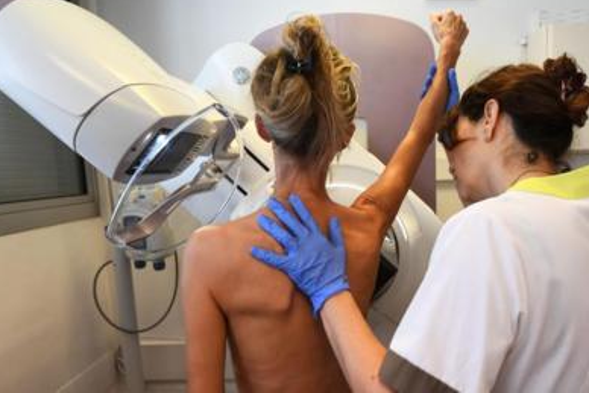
Prompt: please estimate depth for the blue latex glove @ column 305, row 252
(Unit: m)
Response: 0.894 m.

Prompt: Please compute the straight-line distance between the machine screen @ column 169, row 152 and the blue latex glove @ column 305, row 252. (Unit: m)
Response: 0.305 m.

Prompt: From the camera, how far is the machine screen in m?
Response: 0.907 m.

